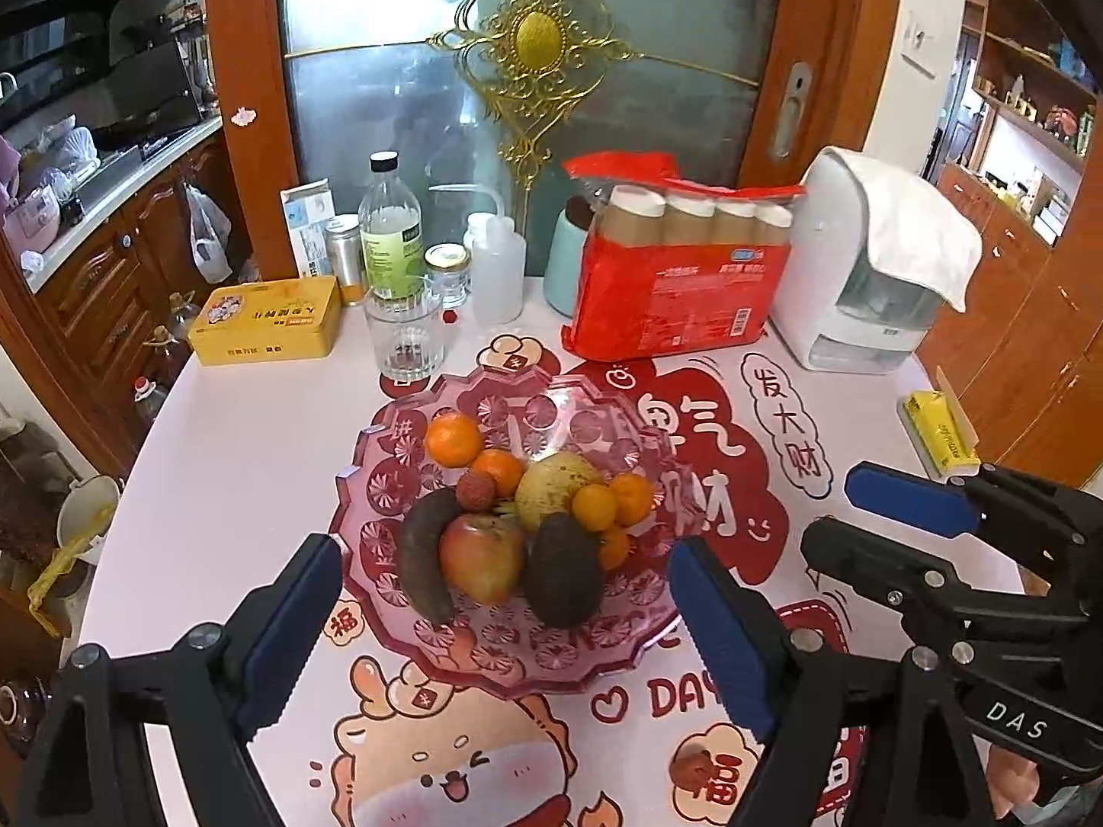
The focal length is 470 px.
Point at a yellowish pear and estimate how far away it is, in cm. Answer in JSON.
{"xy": [553, 491], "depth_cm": 34.3}
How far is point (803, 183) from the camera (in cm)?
46.4
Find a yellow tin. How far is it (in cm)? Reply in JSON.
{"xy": [267, 319], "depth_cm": 48.8}
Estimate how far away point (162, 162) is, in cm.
112.7
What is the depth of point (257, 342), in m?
0.490
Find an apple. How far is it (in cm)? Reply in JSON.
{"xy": [485, 559], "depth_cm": 30.7}
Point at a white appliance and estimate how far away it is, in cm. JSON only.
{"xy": [861, 281], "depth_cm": 42.2}
